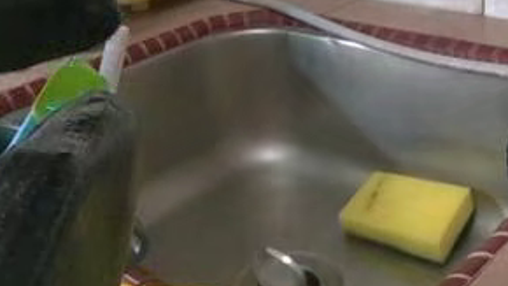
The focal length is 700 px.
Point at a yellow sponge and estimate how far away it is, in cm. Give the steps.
Location: (409, 214)
Edge pixels: (356, 193), (461, 229)
Apparent span = √((461 − 356)² + (229 − 193)²) = 111 px
Real span ≈ 9.5 cm
Depth = focal length × real span ÷ apparent span = 700 × 9.5 ÷ 111 = 59.9 cm
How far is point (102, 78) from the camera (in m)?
0.24
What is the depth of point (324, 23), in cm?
65.4
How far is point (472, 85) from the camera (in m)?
0.54
